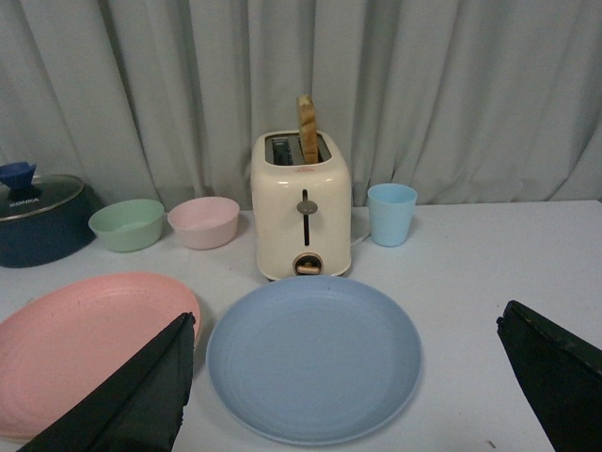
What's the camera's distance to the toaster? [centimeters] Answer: about 45.1 centimetres
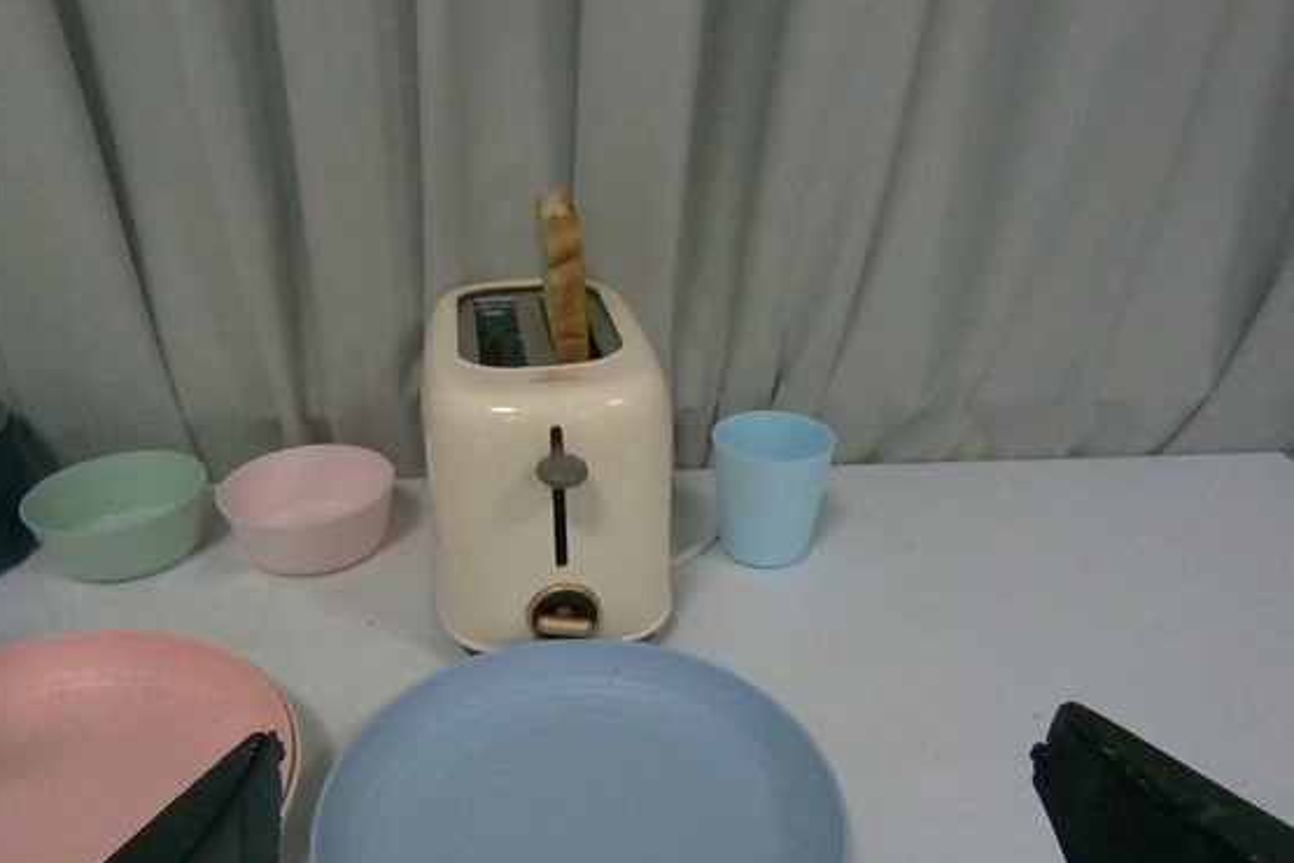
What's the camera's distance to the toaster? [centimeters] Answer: about 44.9 centimetres
